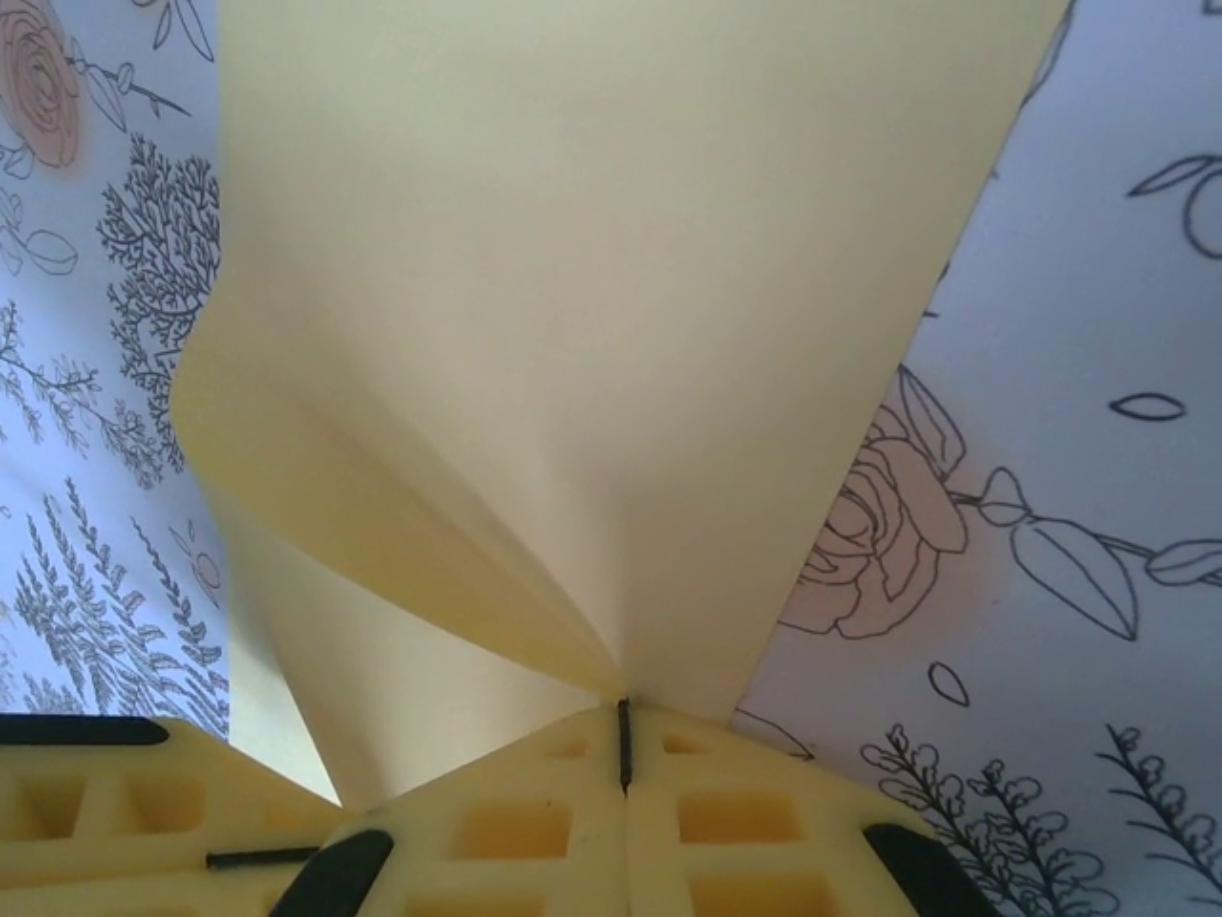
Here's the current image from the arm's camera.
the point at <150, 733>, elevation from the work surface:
0.029 m
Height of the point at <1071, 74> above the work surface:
0.000 m
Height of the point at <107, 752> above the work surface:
0.035 m
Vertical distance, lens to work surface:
0.065 m
